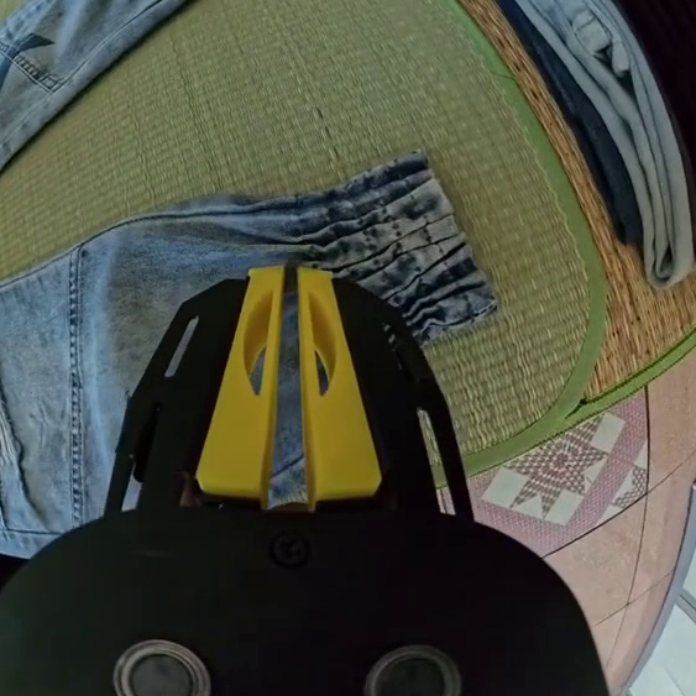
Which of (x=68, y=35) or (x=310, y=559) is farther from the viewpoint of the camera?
(x=68, y=35)

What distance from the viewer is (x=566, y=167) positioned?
162mm

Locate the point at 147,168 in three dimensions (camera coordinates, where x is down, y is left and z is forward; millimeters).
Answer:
(-100, 114, 158)

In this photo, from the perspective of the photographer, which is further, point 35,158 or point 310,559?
point 35,158

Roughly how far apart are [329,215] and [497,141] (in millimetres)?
105

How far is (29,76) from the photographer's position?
0.137 m

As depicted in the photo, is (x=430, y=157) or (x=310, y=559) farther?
(x=430, y=157)

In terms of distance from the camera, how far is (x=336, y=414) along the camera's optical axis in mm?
76

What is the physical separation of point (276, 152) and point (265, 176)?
15 millimetres

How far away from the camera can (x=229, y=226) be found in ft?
0.518

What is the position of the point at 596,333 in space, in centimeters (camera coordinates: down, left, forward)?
(-0.2, -14.2, 17.3)

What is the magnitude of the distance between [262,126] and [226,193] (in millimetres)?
44

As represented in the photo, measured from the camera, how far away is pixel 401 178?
0.515ft

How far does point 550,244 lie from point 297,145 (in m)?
0.147

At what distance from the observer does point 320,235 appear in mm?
159

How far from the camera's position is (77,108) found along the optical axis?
15.1cm

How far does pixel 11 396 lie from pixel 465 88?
1.184ft

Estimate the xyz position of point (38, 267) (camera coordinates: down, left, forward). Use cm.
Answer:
(-4.3, 20.0, 16.3)

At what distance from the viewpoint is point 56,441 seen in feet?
0.571

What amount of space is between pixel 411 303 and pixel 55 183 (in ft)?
0.775

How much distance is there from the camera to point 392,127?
0.160 metres
